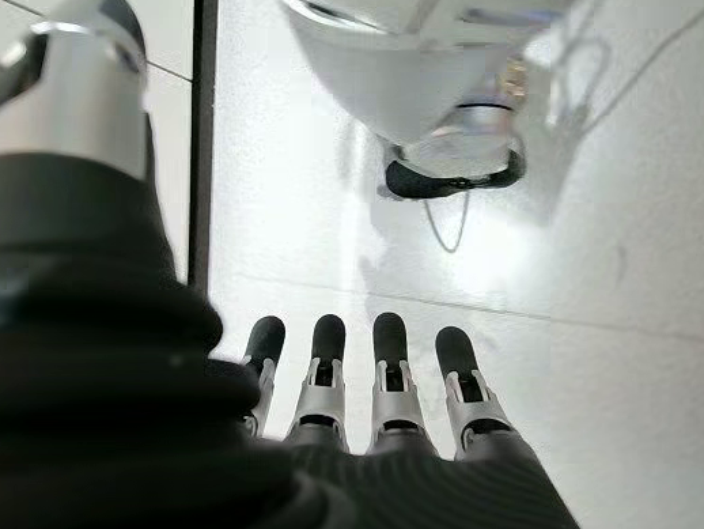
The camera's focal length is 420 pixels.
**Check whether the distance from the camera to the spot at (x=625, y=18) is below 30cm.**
Nope

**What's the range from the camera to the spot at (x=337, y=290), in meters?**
0.676m

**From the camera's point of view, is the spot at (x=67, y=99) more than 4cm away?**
Yep

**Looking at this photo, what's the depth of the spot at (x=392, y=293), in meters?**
0.661m

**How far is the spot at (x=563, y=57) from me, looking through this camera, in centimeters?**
56.9cm

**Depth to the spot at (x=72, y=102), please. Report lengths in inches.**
2.5in

